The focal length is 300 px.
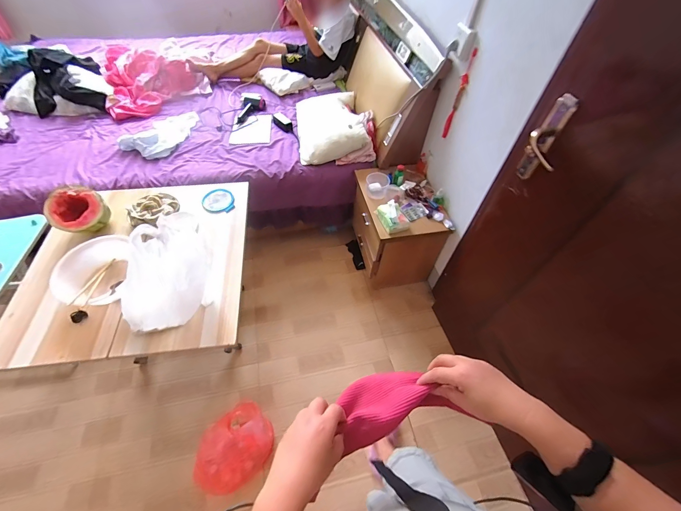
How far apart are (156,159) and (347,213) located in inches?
38.18

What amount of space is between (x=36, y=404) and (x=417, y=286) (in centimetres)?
171.5

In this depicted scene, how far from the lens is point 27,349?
2.673ft

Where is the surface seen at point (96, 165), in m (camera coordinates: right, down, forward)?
(-1.102, -0.405, 1.345)

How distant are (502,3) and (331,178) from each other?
2.879 feet

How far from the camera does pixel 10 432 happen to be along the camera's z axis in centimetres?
116.0

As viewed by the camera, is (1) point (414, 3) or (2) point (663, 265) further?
(1) point (414, 3)

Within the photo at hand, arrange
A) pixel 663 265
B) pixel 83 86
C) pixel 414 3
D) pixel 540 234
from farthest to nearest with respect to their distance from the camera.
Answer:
pixel 83 86
pixel 414 3
pixel 540 234
pixel 663 265

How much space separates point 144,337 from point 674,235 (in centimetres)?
133.6

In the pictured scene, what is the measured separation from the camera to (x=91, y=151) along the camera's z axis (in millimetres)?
1414

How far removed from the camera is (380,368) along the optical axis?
127.5 cm

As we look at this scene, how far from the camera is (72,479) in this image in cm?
109.1

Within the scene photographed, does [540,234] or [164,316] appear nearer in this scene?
[164,316]

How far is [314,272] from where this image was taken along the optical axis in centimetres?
168.2

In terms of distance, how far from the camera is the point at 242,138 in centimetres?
152.3

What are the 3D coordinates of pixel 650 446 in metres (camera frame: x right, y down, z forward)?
(1.045, 0.643, 1.003)

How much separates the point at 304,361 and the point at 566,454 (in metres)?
1.124

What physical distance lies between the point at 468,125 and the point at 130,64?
187.2cm

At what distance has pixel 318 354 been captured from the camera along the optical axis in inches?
53.41

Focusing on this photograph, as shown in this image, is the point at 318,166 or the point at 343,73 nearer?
the point at 318,166

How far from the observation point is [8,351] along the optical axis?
0.824 m

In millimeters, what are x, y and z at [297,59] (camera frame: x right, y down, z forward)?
(-269, -1212, 1838)

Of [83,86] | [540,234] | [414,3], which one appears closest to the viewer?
[540,234]
